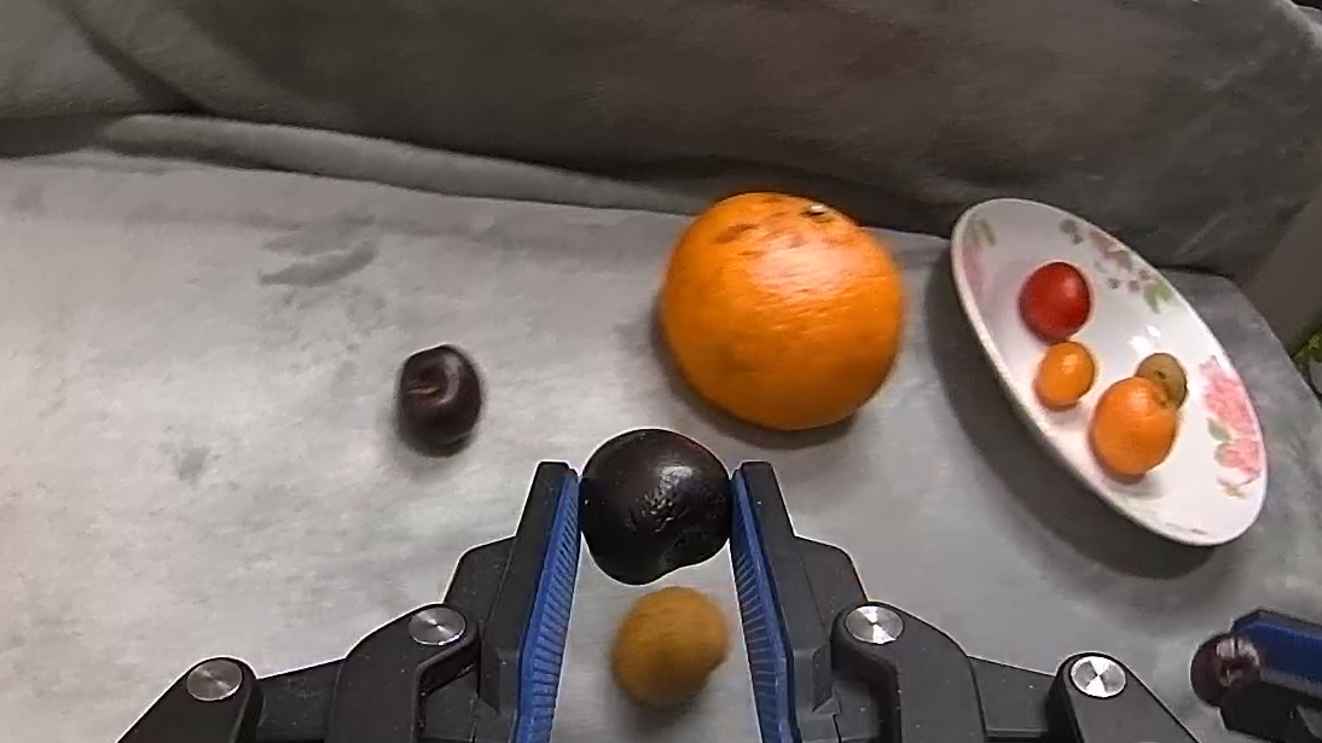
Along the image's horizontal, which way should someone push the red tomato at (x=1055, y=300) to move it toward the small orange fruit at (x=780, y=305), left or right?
Left
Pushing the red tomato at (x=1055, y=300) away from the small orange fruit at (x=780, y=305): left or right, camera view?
Right
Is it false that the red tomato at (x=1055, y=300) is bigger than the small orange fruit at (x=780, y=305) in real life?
Yes
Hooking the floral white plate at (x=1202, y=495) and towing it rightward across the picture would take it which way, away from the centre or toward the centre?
Away from the centre
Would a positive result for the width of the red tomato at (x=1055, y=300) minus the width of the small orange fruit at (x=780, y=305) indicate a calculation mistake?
Yes
